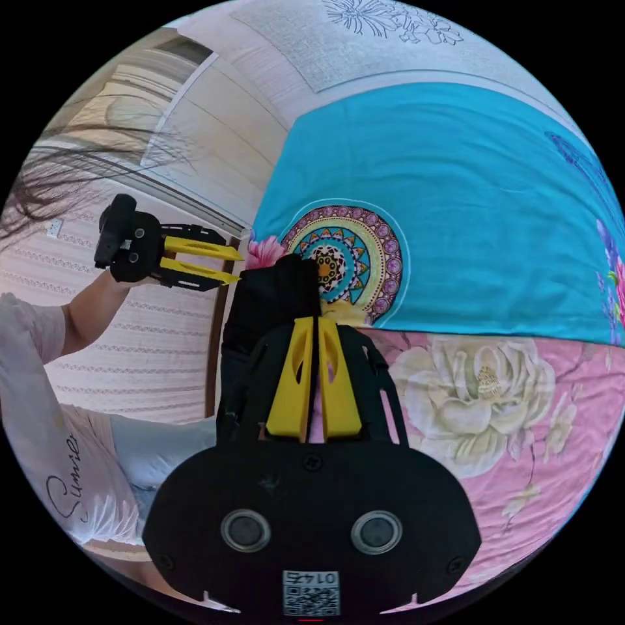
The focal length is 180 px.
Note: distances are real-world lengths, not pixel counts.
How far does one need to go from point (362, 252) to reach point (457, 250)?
126 mm

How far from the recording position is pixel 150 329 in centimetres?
101.8

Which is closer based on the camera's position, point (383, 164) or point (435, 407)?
point (435, 407)

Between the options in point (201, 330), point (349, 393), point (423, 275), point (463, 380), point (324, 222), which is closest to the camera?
point (349, 393)

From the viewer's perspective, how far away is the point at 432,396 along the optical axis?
0.164 meters

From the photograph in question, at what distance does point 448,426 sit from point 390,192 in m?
0.315

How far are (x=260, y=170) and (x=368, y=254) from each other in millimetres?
948

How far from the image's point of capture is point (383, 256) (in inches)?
8.66

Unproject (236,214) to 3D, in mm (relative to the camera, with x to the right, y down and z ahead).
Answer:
(-604, -814, 1213)

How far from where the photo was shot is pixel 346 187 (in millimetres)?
252

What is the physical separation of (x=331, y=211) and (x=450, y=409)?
0.320 m

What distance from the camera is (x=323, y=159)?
27.6cm

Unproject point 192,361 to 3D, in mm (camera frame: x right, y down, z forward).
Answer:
(-1079, 381, 1378)

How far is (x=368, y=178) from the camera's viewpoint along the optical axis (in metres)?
0.231

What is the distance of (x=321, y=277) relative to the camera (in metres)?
0.267

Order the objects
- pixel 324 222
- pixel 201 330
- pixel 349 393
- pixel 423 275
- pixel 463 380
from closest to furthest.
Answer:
pixel 349 393, pixel 463 380, pixel 423 275, pixel 324 222, pixel 201 330

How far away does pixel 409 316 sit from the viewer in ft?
0.644

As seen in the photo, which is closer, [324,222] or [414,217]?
[414,217]

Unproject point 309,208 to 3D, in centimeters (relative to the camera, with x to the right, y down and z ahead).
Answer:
(-0.8, -19.6, 28.8)

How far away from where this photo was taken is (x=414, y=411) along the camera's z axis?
0.170 meters

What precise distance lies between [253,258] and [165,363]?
1421mm

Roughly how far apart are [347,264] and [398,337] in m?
0.120

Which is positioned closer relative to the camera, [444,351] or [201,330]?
[444,351]
